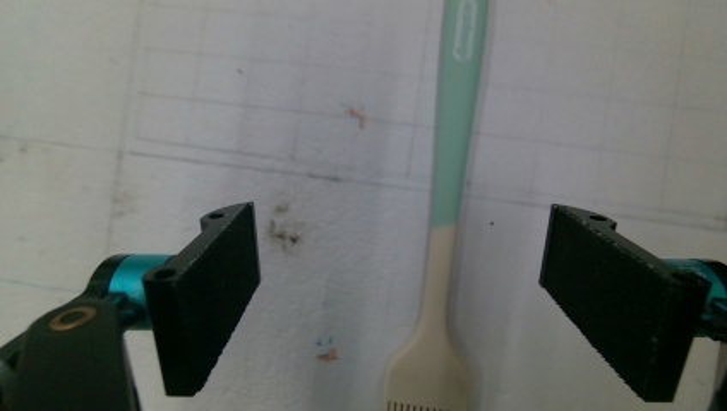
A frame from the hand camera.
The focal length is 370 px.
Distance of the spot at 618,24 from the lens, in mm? 142 mm
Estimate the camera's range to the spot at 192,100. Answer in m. 0.158 m
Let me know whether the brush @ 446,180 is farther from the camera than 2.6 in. Yes
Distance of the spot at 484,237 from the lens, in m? 0.146 m
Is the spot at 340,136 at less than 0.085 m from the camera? No
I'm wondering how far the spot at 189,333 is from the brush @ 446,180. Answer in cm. 10.8 cm
